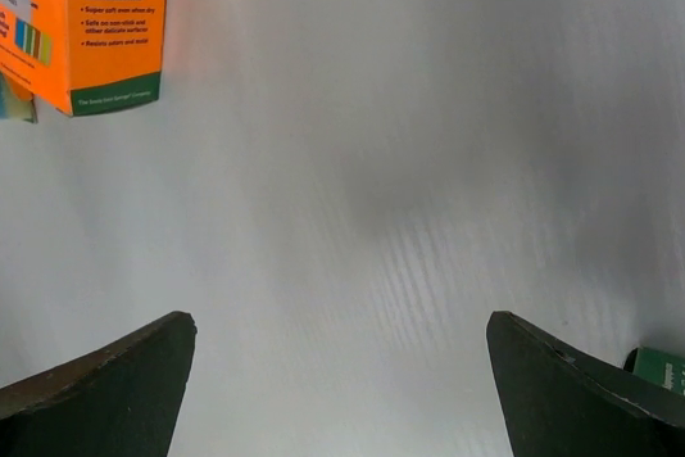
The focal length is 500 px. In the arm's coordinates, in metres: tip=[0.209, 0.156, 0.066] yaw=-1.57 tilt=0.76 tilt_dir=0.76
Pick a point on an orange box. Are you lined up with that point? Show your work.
Orange box: at (67, 10)
Where the gripper would land if lowered straight down: (419, 263)
Offset right in the image ~ -0.126 m
Offset up in the image ~ 0.089 m
Image right, in the arm's axes = (cos(yaw), sin(yaw)) = (cos(-1.57), sin(-1.57)) = (0.001, -1.000)
Image up, in the arm's axes = (-sin(yaw), cos(yaw)) = (1.000, 0.001)
Move = offset right * image right + offset up * image up = -0.126 * (0.001, -1.000) + 0.089 * (1.000, 0.001) = (0.089, 0.126) m
Target = tip + move = (0.209, 0.156) + (0.089, 0.126) = (0.298, 0.282) m
Length of the move = sqrt(0.089**2 + 0.126**2) = 0.154 m
Lined up (within 0.02 m)? 0.154 >= 0.02, so no
